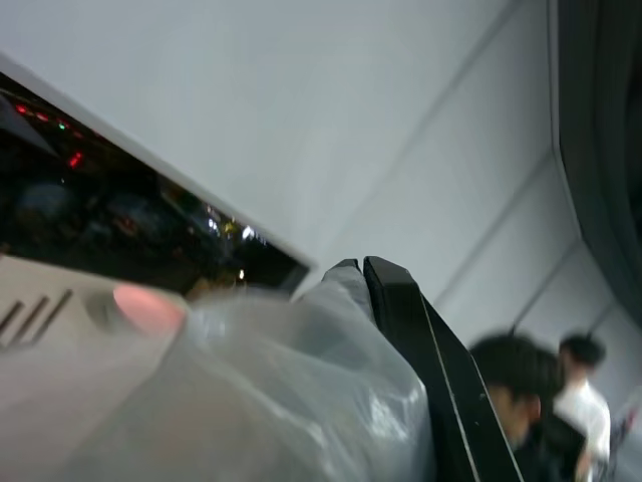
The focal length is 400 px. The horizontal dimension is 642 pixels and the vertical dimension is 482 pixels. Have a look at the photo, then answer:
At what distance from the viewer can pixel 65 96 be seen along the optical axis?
0.76 m

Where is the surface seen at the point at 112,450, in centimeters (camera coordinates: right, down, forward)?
(-3.7, 3.7, 6.9)

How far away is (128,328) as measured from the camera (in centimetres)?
65.2

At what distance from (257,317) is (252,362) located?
0.049 ft

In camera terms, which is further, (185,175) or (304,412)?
(185,175)

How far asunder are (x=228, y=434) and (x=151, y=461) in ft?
0.05

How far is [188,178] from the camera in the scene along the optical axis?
0.98 meters

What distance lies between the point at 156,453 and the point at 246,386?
0.060 feet

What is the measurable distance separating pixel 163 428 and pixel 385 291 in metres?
0.05

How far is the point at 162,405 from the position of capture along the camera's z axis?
0.248ft

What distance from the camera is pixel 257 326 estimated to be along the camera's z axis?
88 millimetres

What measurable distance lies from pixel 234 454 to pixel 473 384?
0.04 m

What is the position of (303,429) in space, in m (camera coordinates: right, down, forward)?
(-0.003, 0.029, 0.060)

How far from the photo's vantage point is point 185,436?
6.7 centimetres

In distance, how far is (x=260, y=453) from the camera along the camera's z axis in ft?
0.20

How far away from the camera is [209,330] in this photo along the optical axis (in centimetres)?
9.5

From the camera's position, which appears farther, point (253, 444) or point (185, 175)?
point (185, 175)

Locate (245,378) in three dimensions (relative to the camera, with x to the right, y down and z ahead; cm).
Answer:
(-1.4, 2.5, 7.3)

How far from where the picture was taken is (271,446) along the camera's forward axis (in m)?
0.06

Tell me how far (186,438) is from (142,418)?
0.042 feet
